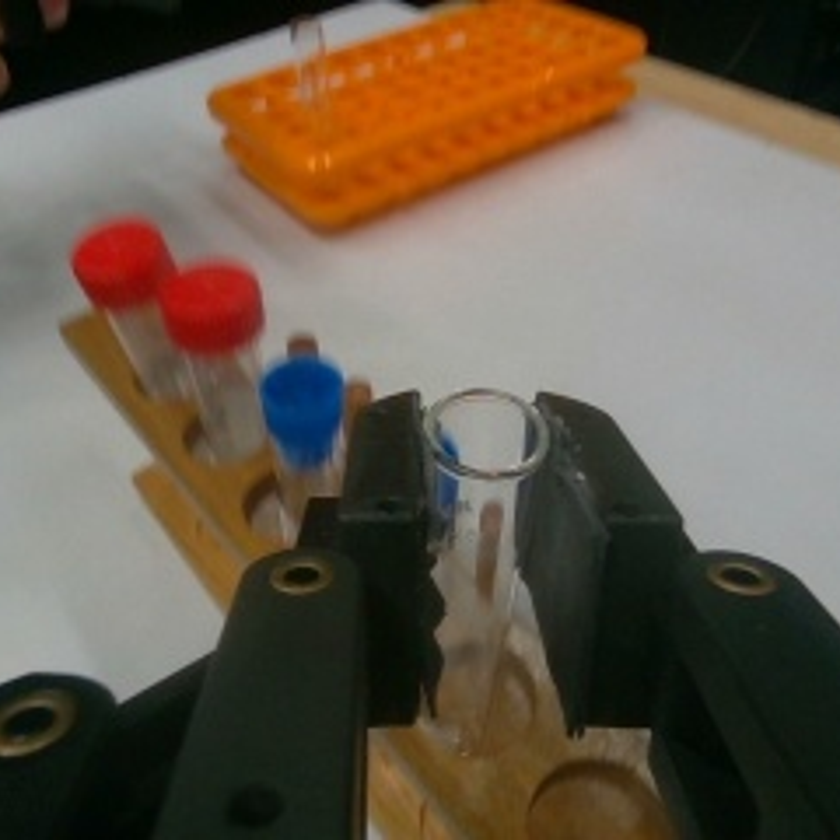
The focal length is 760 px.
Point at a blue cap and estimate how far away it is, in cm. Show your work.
Position in the image: (302, 390)
Endpoints: (301, 358), (301, 467)
Apparent span = 467 - 358 = 109 px
True span: about 2.1 cm
Depth = focal length * true span / apparent span = 760 * 2.1 / 109 = 14.6 cm
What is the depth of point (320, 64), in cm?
36.2
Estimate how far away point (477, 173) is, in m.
0.446
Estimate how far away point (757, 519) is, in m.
0.263
